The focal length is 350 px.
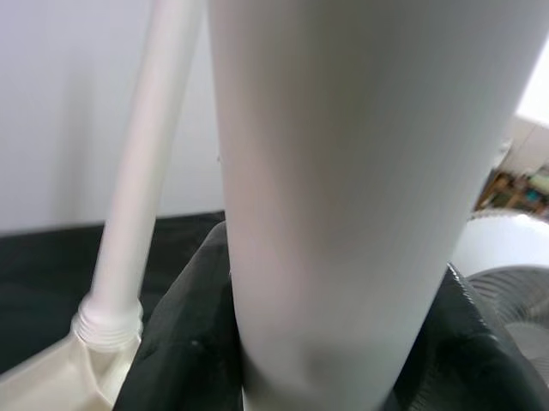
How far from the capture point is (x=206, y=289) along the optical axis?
6.2cm

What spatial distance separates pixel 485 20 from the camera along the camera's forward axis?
4.3 cm

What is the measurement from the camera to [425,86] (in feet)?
0.15

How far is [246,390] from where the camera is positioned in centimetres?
6.6

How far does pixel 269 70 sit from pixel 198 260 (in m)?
0.04

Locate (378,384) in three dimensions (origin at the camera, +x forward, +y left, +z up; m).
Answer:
(0.060, -0.018, -0.031)

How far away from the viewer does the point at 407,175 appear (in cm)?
5.2

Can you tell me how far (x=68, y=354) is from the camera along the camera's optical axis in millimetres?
314

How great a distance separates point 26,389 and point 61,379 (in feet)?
0.08

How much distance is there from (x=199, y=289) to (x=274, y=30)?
43mm

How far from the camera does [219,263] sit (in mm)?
67

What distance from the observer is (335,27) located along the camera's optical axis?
0.04 m

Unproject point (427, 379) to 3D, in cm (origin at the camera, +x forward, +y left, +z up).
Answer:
(5.7, -2.5, -2.9)

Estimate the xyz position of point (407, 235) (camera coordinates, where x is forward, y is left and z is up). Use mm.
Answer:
(58, -21, -5)

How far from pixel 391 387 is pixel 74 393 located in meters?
0.32

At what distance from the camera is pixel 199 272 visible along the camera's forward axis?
0.217 feet

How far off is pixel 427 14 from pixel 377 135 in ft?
0.05
